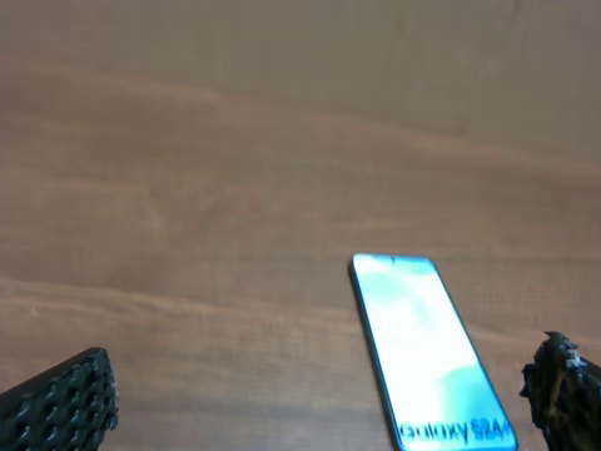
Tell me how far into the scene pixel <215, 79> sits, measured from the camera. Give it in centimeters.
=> 56.0 centimeters or so.
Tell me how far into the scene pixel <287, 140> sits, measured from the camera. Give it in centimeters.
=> 49.1 centimeters or so.
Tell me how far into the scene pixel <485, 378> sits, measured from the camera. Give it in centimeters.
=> 26.3 centimeters or so.
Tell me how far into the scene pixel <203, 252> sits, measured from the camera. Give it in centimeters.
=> 31.5 centimeters or so.
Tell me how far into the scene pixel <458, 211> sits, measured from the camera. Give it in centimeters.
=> 43.8 centimeters or so.
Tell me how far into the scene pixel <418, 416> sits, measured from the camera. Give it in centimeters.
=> 23.7 centimeters or so.
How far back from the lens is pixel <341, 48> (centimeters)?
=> It's roughly 53.9 centimeters from the lens.
